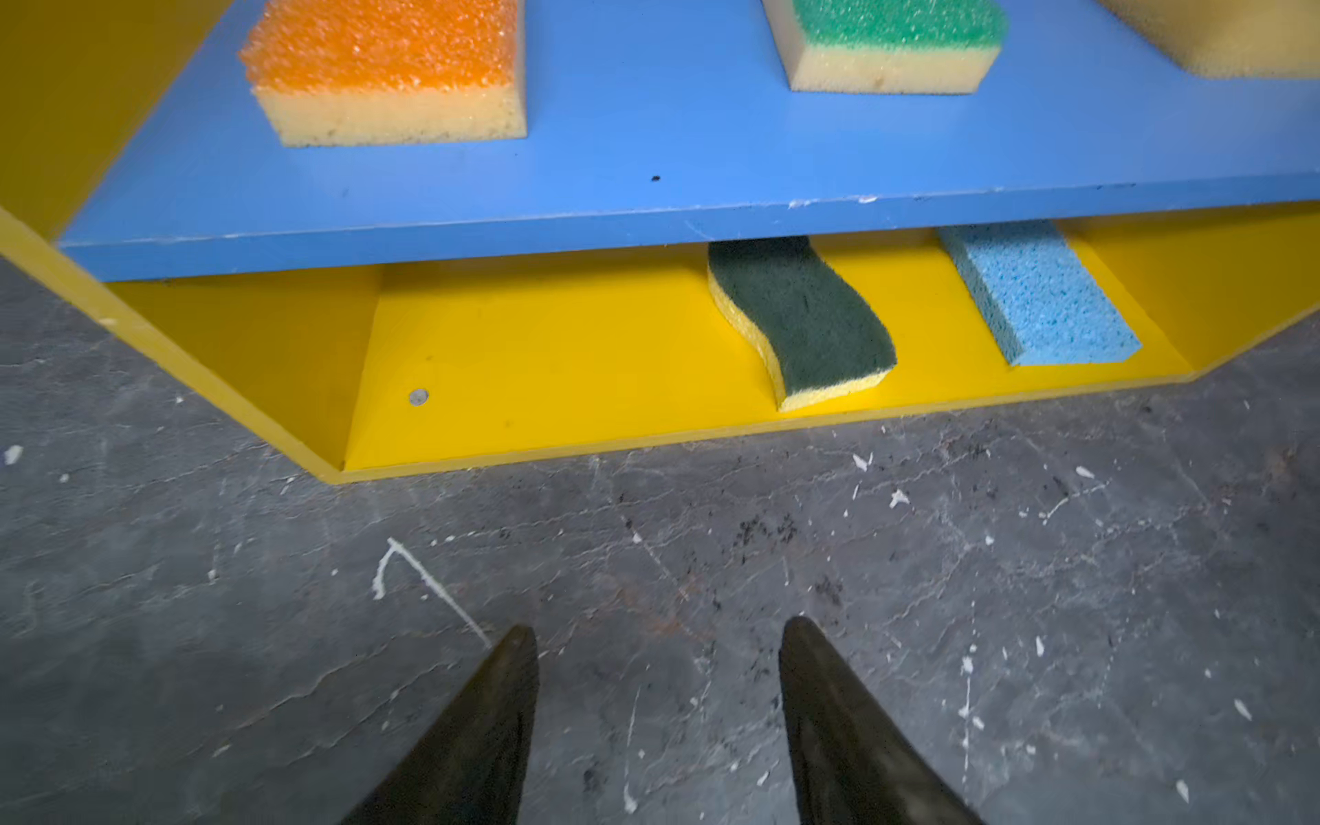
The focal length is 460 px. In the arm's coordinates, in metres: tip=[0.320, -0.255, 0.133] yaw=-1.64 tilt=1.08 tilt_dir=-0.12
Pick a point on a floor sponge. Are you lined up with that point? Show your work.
Floor sponge: at (813, 328)
Where the gripper would land if lowered vertically: (636, 697)
Gap right in the picture ≈ 0.090 m
Gap up in the picture ≈ 0.158 m
Picture right, in the arm's axes = (cos(yaw), sin(yaw)) = (cos(-1.64), sin(-1.64)) = (-0.069, -0.998)
Picture up, in the arm's axes = (-sin(yaw), cos(yaw)) = (0.998, -0.069)
Move = gap right × picture right + gap up × picture up = 0.090 × (-0.069, -0.998) + 0.158 × (0.998, -0.069) = (0.151, -0.101) m
Target = tip + move = (0.320, -0.255) + (0.151, -0.101) = (0.471, -0.356) m
Length of the move = √(0.151² + (-0.101)²) = 0.182 m
Lined up (within 0.02 m)? 0.182 ≥ 0.02, so no
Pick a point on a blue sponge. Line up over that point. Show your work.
Blue sponge: at (1052, 316)
Where the gripper would land if lowered vertically: (636, 697)
Gap right in the picture ≈ 0.242 m
Gap up in the picture ≈ 0.178 m
Picture right, in the arm's axes = (cos(yaw), sin(yaw)) = (cos(-1.64), sin(-1.64)) = (-0.069, -0.998)
Picture up, in the arm's axes = (-sin(yaw), cos(yaw)) = (0.998, -0.069)
Move = gap right × picture right + gap up × picture up = 0.242 × (-0.069, -0.998) + 0.178 × (0.998, -0.069) = (0.161, -0.254) m
Target = tip + move = (0.320, -0.255) + (0.161, -0.254) = (0.481, -0.509) m
Length of the move = √(0.161² + (-0.254)²) = 0.301 m
Already lined up (within 0.02 m)? 0.301 ≥ 0.02, so no
